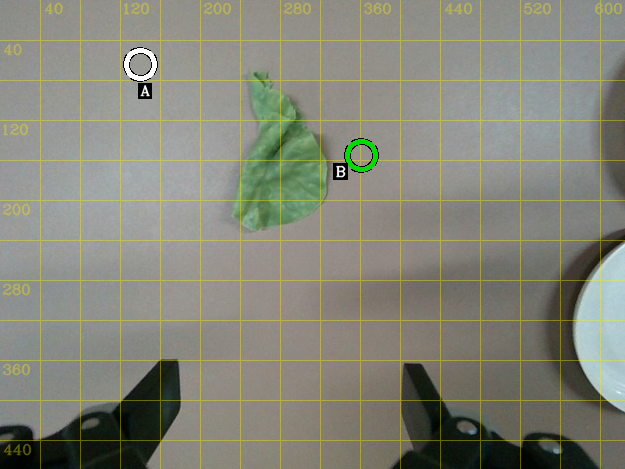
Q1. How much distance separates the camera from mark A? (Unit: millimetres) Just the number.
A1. 354

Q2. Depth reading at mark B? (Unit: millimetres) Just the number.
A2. 364

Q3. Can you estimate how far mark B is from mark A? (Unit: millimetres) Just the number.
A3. 226

